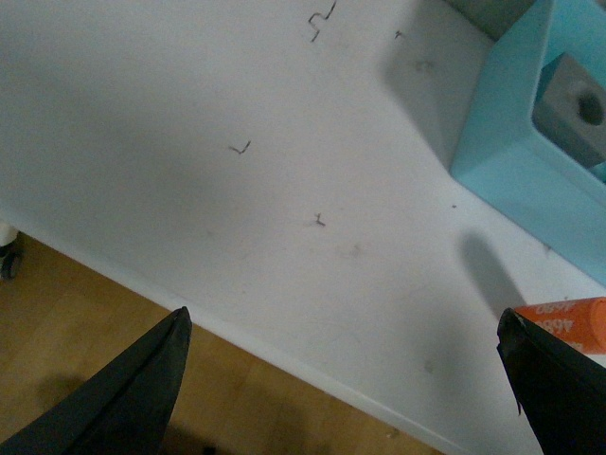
**The round-recess cube near (573, 105) to the cylinder near (563, 323), how far?
a. 8.7 in
b. 13.1 in
c. 5.8 in
d. 3.8 in**
a. 8.7 in

**What's the range from the camera to the round-recess cube near (573, 105)?
a. 14.9 in
b. 8.0 in**
a. 14.9 in

**If I'm looking through this camera, how far away is the cylinder near (563, 323)?
a. 20.0 in
b. 12.5 in
c. 32.0 in
d. 51.2 in**
b. 12.5 in

**distance camera the box near (511, 161)
a. 13.3 in
b. 27.6 in**
a. 13.3 in

**Which has the larger distance to the camera, the point at (396, 32) or the point at (415, 365)?
a. the point at (396, 32)
b. the point at (415, 365)**
a. the point at (396, 32)

